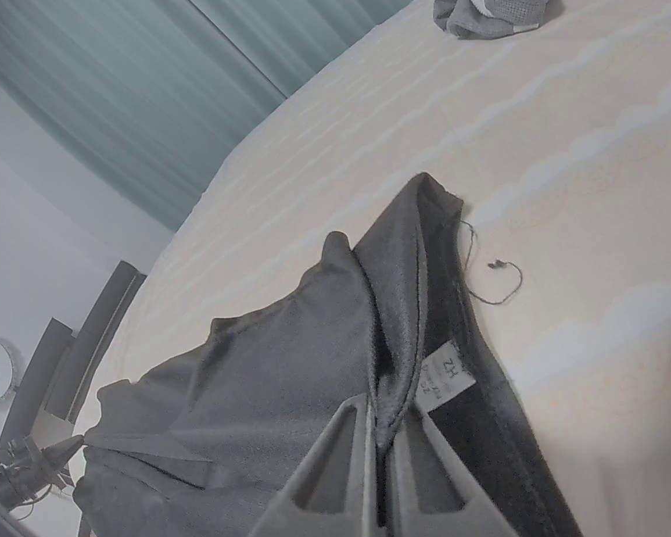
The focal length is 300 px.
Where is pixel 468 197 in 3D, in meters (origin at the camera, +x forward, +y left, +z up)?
(0.145, -0.070, 0.037)

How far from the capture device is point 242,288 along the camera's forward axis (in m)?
0.30

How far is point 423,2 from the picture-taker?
64.3 centimetres

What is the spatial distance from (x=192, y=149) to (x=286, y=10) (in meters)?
1.01

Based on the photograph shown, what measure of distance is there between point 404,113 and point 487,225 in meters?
0.18

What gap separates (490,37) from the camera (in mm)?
222

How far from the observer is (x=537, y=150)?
0.412 ft

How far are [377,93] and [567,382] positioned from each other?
15.09 inches

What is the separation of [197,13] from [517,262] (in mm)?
1718

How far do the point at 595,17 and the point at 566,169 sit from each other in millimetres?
183

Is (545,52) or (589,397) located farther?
(545,52)

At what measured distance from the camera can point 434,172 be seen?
0.582 feet

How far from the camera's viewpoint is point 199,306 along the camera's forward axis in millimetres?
373

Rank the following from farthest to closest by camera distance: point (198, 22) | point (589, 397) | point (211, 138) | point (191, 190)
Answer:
point (191, 190) > point (211, 138) > point (198, 22) > point (589, 397)

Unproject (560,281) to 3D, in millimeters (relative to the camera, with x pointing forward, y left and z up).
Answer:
(91, -81, -6)

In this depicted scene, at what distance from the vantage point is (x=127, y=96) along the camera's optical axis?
1.44 metres

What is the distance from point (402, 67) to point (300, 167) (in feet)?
0.65

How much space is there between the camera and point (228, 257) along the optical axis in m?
0.40

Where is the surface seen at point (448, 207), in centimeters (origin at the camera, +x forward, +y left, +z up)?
(13.7, -5.5, 2.9)

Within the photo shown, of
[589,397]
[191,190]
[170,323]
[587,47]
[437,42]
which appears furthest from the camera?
[191,190]

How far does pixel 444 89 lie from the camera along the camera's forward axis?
229mm

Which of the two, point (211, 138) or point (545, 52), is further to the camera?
point (211, 138)

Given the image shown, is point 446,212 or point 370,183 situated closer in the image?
point 446,212
